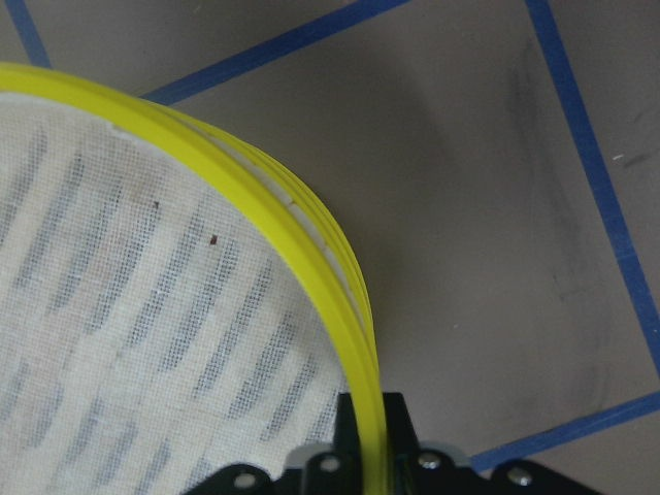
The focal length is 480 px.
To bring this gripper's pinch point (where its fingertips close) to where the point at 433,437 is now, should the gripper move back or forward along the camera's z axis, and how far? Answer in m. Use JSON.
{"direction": "forward", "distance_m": 0.091}

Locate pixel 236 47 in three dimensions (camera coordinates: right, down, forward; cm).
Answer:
(-5.0, -9.8, 23.8)

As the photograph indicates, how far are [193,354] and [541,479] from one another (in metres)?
0.11

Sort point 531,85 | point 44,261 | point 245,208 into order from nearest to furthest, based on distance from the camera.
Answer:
point 245,208
point 44,261
point 531,85

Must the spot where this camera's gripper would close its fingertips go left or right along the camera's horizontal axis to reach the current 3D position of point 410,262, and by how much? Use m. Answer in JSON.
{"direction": "right", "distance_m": 0.027}

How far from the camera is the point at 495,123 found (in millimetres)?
235

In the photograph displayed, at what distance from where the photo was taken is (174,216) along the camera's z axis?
0.502 ft

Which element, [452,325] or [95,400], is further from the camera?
[452,325]

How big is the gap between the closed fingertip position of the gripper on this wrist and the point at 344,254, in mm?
64

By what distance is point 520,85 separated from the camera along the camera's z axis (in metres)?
0.23

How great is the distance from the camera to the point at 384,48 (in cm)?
23.4

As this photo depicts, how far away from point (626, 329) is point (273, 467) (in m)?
0.19

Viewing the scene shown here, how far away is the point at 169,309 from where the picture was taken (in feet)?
0.52

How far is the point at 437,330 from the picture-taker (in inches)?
9.68

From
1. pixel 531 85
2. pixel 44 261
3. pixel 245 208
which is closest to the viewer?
pixel 245 208

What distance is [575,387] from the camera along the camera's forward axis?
0.802 ft

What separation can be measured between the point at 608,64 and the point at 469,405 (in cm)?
18.3

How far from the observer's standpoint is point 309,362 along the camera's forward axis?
0.512 feet

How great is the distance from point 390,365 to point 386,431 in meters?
0.12

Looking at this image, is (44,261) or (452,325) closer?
(44,261)

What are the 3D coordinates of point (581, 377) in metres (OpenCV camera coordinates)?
(0.126, 0.069, 0.244)

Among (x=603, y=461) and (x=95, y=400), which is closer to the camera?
(x=95, y=400)

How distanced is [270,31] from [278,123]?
0.148 ft

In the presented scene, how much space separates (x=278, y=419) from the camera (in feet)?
0.52

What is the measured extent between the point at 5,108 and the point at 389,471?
6.11 inches

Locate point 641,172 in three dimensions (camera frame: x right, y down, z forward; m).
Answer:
(0.150, -0.035, 0.233)

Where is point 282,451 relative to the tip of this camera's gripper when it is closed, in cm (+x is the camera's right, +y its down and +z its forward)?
(-2.9, 0.9, 0.0)
